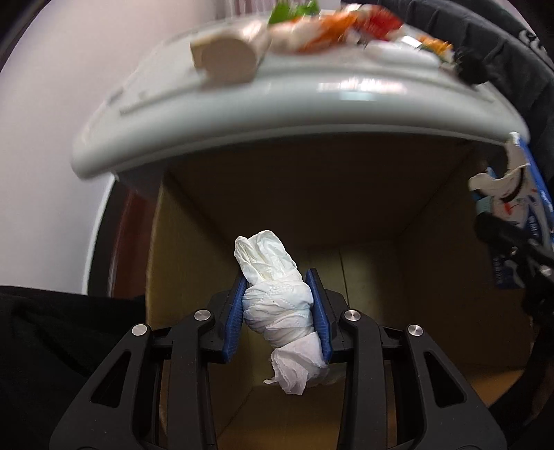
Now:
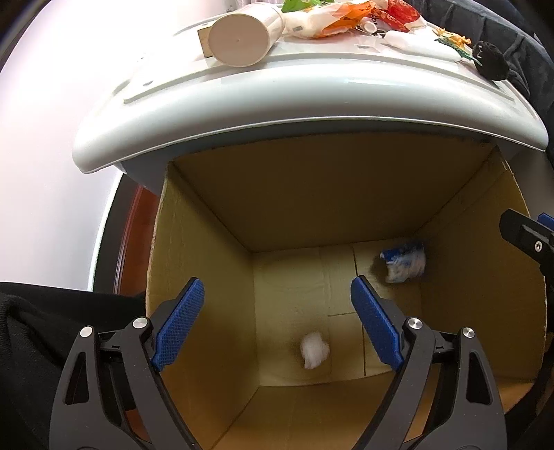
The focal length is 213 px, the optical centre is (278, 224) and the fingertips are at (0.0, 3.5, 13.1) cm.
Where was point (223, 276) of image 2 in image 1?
[215, 277]
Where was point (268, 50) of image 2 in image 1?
[257, 65]
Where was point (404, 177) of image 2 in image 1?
[386, 181]
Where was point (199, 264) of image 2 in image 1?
[194, 266]
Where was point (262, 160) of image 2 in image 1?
[253, 167]
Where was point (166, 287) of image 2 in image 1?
[166, 288]
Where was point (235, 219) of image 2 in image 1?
[225, 223]
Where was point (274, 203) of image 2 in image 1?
[262, 207]
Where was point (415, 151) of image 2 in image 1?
[396, 155]
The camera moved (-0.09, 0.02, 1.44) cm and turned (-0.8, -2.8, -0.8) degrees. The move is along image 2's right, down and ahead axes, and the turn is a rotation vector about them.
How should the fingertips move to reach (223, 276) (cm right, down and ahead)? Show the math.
Match in image 1: (215, 277)
Lens distortion: small
With the camera's turn undone = (215, 277) rotated by (0.8, 2.8, 0.8) degrees = (226, 272)
Parallax in y = 272 − 276 = -4 px, too small to triangulate
Estimated depth ≈ 27.0 cm
Right of the camera ≈ -7.3 cm
Down from the camera ≈ 6.9 cm
Offset = (right, down, depth) − fingertips = (-7.3, 6.9, 27.0) − (0.0, 3.5, 13.1) = (-7.3, 3.4, 13.9) cm
Would the fingertips close on that exact spot? no
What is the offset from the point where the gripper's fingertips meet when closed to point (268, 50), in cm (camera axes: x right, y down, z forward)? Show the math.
Match in image 1: (257, 65)
Lens distortion: too large to triangulate
Estimated depth ≈ 11.7 cm
Right of the camera ≈ -0.8 cm
Down from the camera ≈ -12.8 cm
Offset = (right, down, depth) − fingertips = (-0.8, -12.8, 11.7) − (0.0, 3.5, 13.1) = (-0.8, -16.3, -1.4) cm
Would the fingertips close on that exact spot? no
